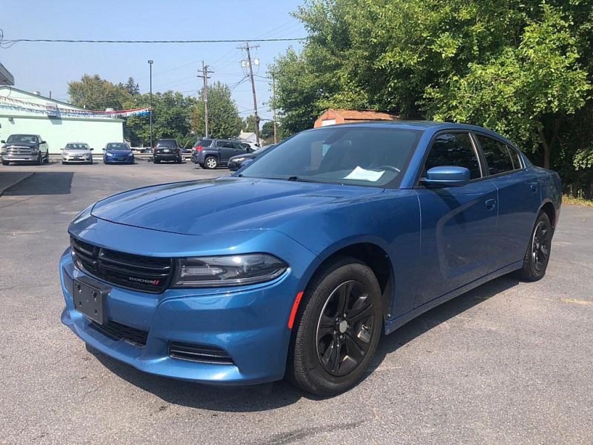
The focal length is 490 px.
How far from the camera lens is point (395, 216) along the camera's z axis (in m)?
2.98

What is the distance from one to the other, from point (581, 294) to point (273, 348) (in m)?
3.70

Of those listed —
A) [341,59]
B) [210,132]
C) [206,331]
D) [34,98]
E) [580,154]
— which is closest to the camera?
[206,331]

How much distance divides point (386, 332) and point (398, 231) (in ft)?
2.13

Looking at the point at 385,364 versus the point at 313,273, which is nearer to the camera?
the point at 313,273

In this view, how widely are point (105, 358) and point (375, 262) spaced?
1.82 m

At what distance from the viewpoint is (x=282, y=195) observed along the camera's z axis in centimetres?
301

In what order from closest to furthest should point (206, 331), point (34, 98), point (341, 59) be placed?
point (206, 331) < point (341, 59) < point (34, 98)

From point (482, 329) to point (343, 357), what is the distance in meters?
1.56

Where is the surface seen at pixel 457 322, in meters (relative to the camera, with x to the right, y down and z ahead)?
(1.29, 0.80, 3.92)

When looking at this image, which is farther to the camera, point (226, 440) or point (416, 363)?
point (416, 363)

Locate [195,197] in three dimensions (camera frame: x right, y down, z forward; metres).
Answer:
(-0.63, -0.16, 3.04)

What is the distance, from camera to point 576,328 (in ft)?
12.6

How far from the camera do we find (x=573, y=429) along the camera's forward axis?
246cm

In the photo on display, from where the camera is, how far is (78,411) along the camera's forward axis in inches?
99.6

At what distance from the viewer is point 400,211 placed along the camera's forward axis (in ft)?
9.98

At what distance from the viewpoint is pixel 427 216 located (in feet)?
10.6

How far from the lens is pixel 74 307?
111 inches

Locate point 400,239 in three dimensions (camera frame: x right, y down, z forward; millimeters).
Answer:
(643, 105, 3000)

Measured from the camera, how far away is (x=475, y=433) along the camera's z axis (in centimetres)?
241

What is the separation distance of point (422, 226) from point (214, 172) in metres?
21.0

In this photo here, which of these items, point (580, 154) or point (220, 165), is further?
point (220, 165)

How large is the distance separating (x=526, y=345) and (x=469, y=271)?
25.7 inches
